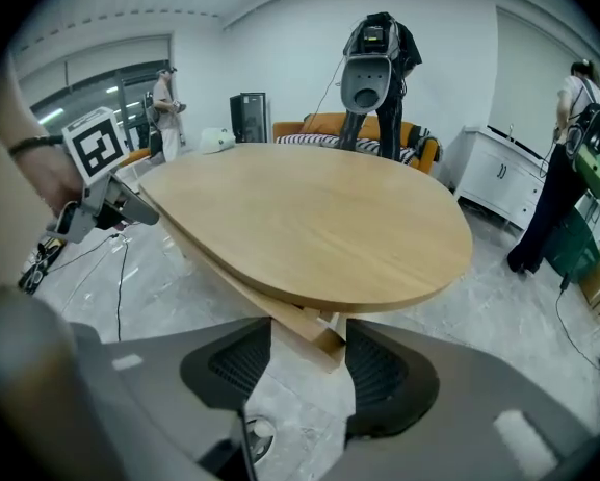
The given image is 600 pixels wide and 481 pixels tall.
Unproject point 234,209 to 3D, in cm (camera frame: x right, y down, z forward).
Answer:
(-7.6, -3.6, 17.5)

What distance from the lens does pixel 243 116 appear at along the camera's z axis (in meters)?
2.12

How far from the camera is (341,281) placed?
3.88 inches

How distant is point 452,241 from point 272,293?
0.18 m

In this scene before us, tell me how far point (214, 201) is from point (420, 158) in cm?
148.5

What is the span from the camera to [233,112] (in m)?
2.10

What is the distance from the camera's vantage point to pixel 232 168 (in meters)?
0.32

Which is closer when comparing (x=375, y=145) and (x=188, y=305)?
(x=188, y=305)

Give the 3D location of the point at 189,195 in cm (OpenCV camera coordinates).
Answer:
(-17.7, -7.2, 22.2)

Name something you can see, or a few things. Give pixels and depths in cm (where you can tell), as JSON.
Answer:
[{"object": "drawer", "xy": [310, 330], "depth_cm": 8.7}, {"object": "black upright panel", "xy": [250, 115], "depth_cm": 214.8}, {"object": "low white cabinet", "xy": [498, 176]}]

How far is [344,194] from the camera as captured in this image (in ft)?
0.64

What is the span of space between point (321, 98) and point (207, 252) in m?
2.48

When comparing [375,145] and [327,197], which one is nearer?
[327,197]

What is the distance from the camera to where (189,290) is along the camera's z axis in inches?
22.97

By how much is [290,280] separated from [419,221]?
15.6 cm

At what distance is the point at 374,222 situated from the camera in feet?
0.48

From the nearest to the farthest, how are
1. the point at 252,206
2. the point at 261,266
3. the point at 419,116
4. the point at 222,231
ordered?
the point at 261,266
the point at 222,231
the point at 252,206
the point at 419,116

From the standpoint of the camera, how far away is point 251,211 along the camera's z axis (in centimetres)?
16.8
